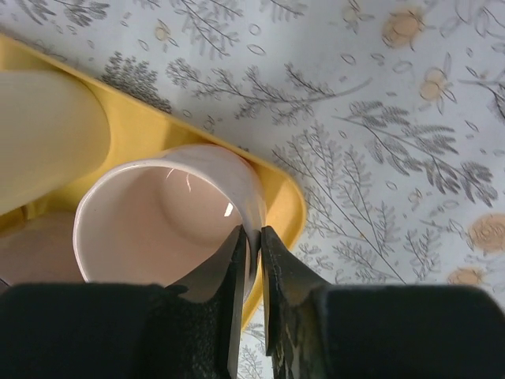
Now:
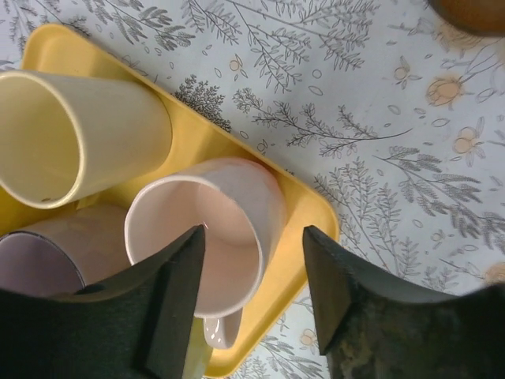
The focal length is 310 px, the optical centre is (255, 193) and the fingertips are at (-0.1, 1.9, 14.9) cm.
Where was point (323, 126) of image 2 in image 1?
[271, 91]
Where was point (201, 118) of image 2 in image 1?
[137, 102]
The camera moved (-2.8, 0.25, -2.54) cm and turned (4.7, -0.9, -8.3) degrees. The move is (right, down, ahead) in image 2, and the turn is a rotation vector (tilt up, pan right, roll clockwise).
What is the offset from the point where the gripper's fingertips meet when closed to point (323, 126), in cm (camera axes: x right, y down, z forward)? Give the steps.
Same point in image 1: (271, 91)
Lens distortion: small
With the camera's turn undone = (271, 91) rotated by (-4.7, 0.9, 8.3) degrees = (288, 122)
Shift in x = 288 - 323 = -35 px
Pixels from centre = 288 - 255 = 33 px
Depth = (focal length * move right - pixels from centre * move ahead) / shift = (310 * (-2.8) - 33 * (-2.54)) / (-35) = (-868 - (-83.82)) / (-35) = -784.18 / (-35) = 22.4 cm
Right of the camera = (x - centre x) * depth / focal length = (323 - 255) * 22.4 / 310 = 4.9 cm
Down from the camera = (y - centre y) * depth / focal length = (126 - 193) * 22.4 / 310 = -4.8 cm
Offset = (right, down, depth) - fingertips = (4.9, -4.8, 22.4) - (-0.1, 1.9, 14.9) = (5.0, -6.7, 7.5) cm
Is that point where the fingertips would close? no
